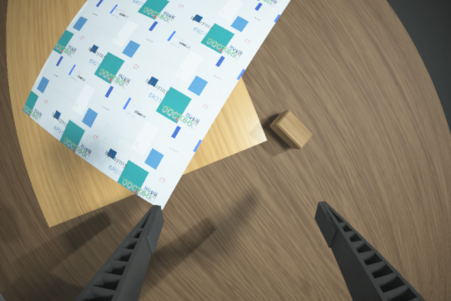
In the camera's picture, would you move the gripper up or down to point at the block seen at (291, 130)? Up.
Say the move that gets the fingers lined up with the sheet of paper seen at (146, 83). (Unit: mm) 87 mm to the left / 78 mm up.
pointing at the surface at (28, 134): required horizontal and vertical move
(Unit: mm) 239 mm to the left / 40 mm up.
What tool-frame translation puts the tip on the surface at (102, 27)? (Unit: mm) 145 mm to the left / 146 mm up / 115 mm forward.
Looking at the gripper, is the block seen at (291, 130) off to its left or its right? Right.
The surface at (277, 169) sits on which side of the fingers, left or right? Right.
